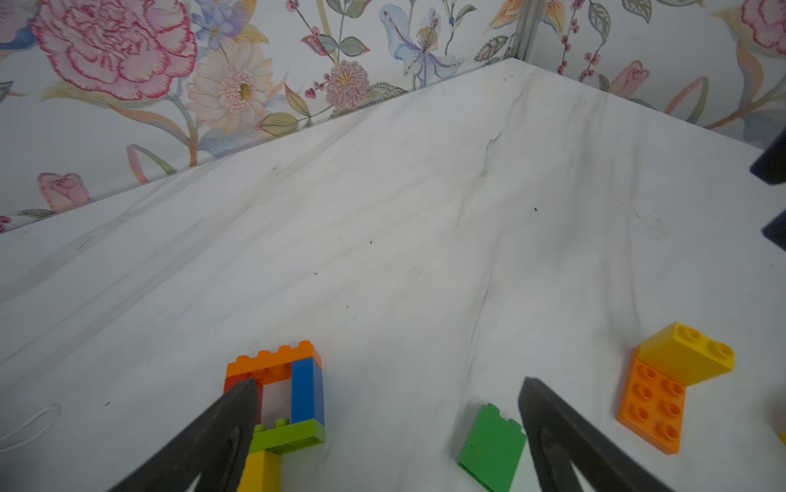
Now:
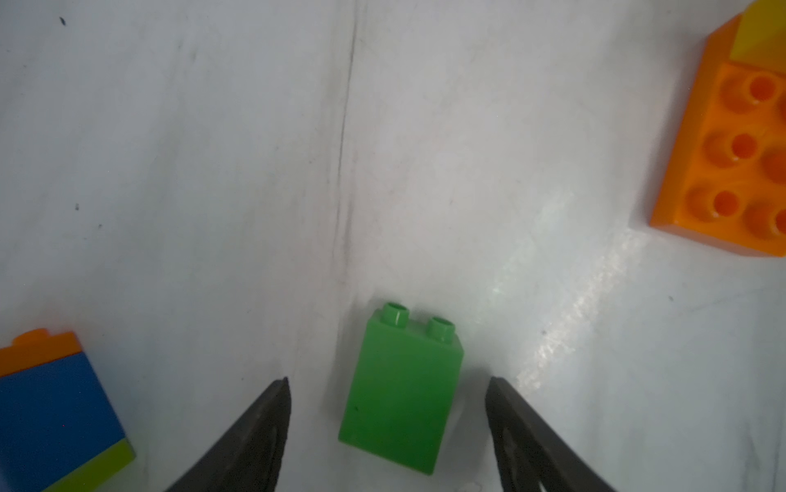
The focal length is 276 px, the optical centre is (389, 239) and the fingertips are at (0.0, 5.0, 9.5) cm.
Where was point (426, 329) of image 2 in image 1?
[508, 422]
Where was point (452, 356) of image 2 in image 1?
[520, 438]
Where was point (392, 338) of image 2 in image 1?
[490, 420]
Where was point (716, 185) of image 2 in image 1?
[638, 405]
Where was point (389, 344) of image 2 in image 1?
[488, 424]
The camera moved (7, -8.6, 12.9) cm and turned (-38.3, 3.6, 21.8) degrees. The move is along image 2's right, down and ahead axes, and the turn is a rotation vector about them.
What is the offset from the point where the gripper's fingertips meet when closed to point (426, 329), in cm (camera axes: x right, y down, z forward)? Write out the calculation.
Match in image 1: (508, 422)
Lens distortion: small, but non-square pixels can throw off triangulation
Estimated depth ≈ 9.2 cm
Right of the camera ≈ 1.2 cm
Down from the camera ≈ 2.8 cm
From the fingertips = (right, down, depth) − fingertips = (1.2, 2.8, 9.2) − (0.0, 5.0, 9.5) = (1.2, -2.2, -0.3) cm
Between the fingers? no
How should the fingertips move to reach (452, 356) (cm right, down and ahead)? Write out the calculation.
Match in image 1: (520, 438)
Lens distortion: small
Corrected for the turn = (520, 438) rotated by (38.3, -3.6, -21.8) degrees = (503, 182)
Parallax in y = 182 − 356 = -174 px
Pixels from centre = 182 − 239 = -57 px
Depth = (focal length × move down − pixels from centre × move ahead) / parallax = (276 × (-8.6) − (-57) × 12.9) / (-174) = (-2373.6 − (-735.3)) / (-174) = -1638.3 / (-174) = 9.4 cm
Right of the camera ≈ 2.1 cm
Down from the camera ≈ 3.7 cm
From the fingertips = (right, down, depth) − fingertips = (2.1, 3.7, 9.4) − (0.0, 5.0, 9.5) = (2.1, -1.3, -0.1) cm
Between the fingers? maybe
